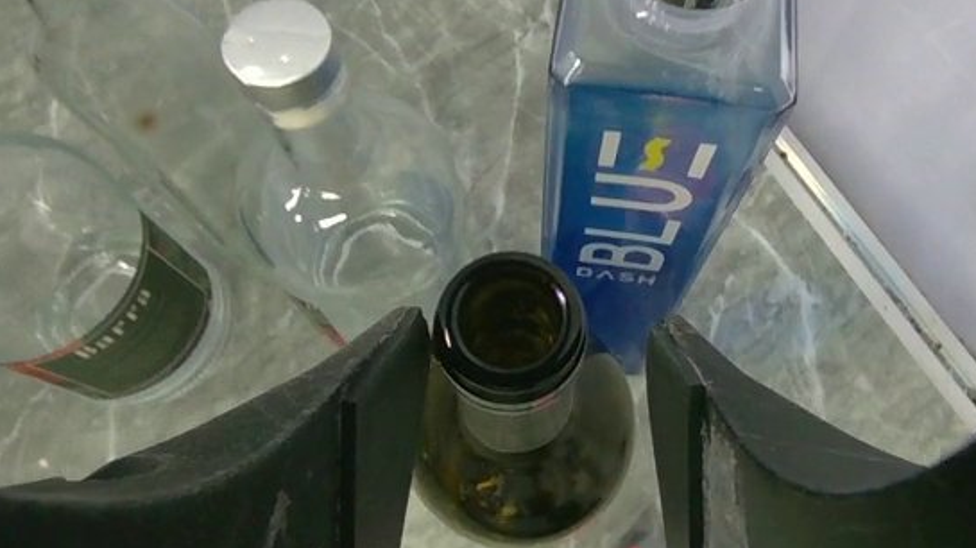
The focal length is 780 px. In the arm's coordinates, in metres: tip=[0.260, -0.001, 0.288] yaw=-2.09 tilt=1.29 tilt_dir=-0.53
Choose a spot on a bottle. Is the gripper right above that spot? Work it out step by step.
Bottle: at (672, 65)
Spot straight below the gripper: (537, 342)
Offset right in the image ≈ 0.030 m
Offset up in the image ≈ 0.068 m
Image right, in the arm's axes = (cos(yaw), sin(yaw)) = (cos(-2.09), sin(-2.09)) = (-0.496, -0.868)
Image up, in the arm's axes = (-sin(yaw), cos(yaw)) = (0.868, -0.496)
Move = offset right · image right + offset up · image up = 0.030 · (-0.496, -0.868) + 0.068 · (0.868, -0.496) = (0.044, -0.060) m
Target = tip + move = (0.260, -0.001) + (0.044, -0.060) = (0.304, -0.061) m
Distance to move = √(0.044² + (-0.060)²) = 0.074 m
Lined up (within 0.02 m)? 0.074 ≥ 0.02, so no
